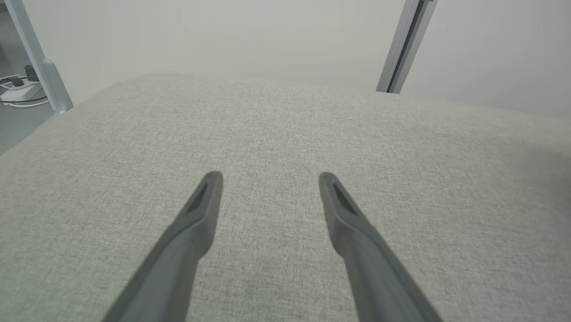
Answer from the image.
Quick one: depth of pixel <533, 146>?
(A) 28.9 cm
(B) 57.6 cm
A
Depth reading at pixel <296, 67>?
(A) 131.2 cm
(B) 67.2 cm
B
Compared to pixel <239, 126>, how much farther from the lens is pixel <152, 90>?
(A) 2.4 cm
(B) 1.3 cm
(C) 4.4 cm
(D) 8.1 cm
D
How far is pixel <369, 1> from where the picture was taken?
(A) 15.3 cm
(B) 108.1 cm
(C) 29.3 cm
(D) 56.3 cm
D
